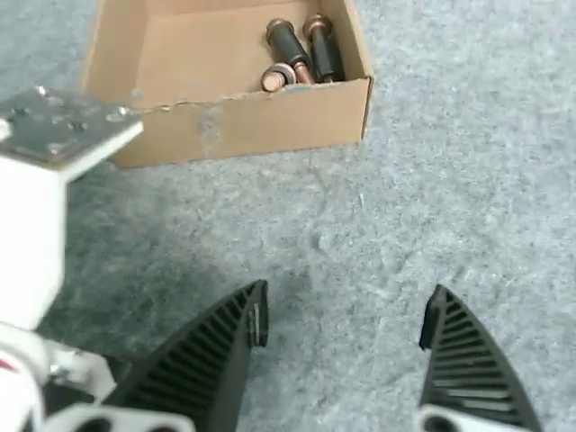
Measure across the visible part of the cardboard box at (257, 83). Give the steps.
Physical size: about 14.8 cm
Endpoints: (82, 83), (371, 83)
Size in the image = 371 - 82 = 289 px
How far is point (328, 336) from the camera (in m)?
0.189
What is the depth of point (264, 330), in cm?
11.9
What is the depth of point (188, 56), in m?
0.292
